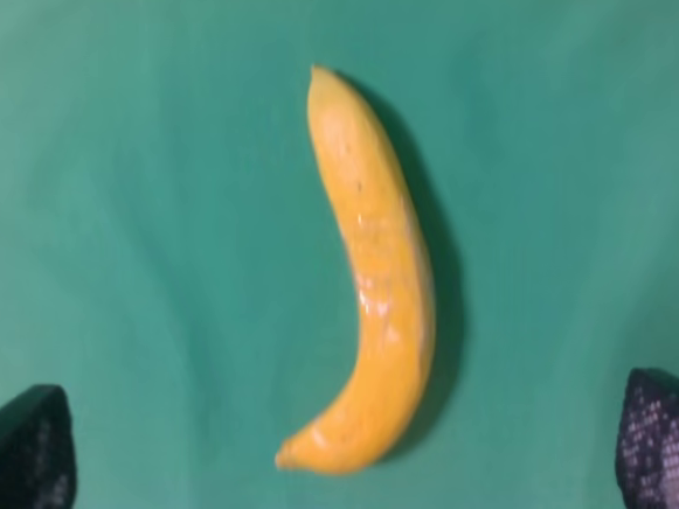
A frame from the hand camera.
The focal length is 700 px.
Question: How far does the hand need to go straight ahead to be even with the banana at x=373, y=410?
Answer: Something like 15.3 cm.

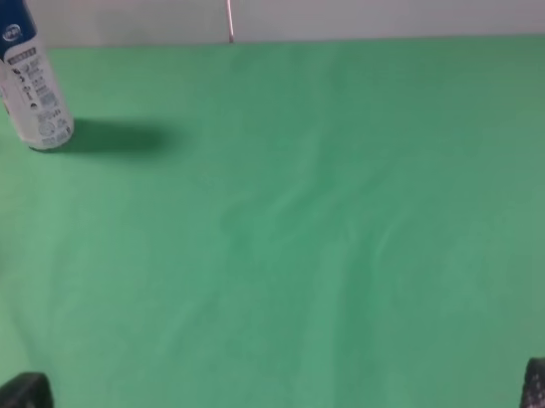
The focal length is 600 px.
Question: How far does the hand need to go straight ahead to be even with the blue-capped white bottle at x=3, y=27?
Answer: Something like 38.6 cm.

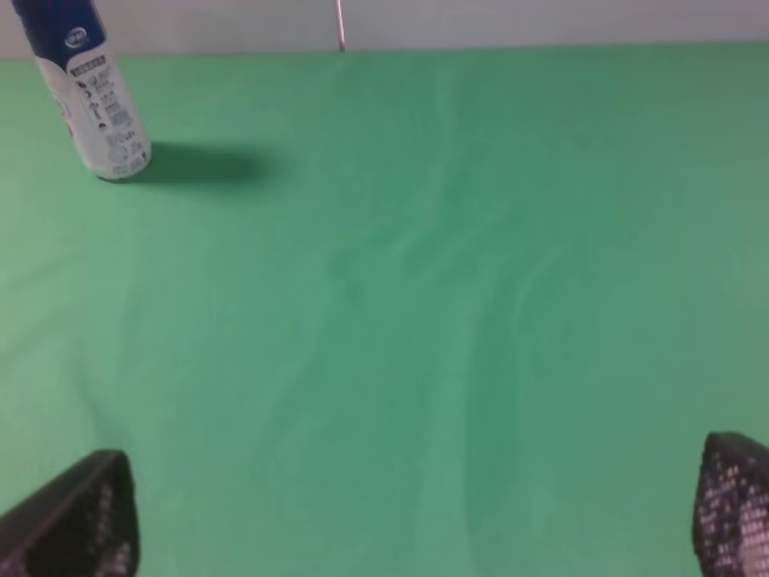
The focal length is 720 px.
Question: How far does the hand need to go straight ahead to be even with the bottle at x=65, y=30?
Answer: Something like 38.5 cm.

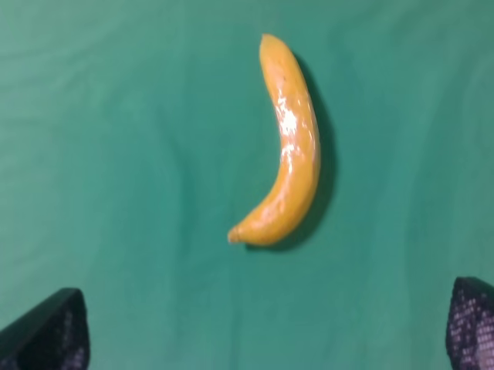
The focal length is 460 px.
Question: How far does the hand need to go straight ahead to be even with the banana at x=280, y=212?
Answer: Something like 23.1 cm.

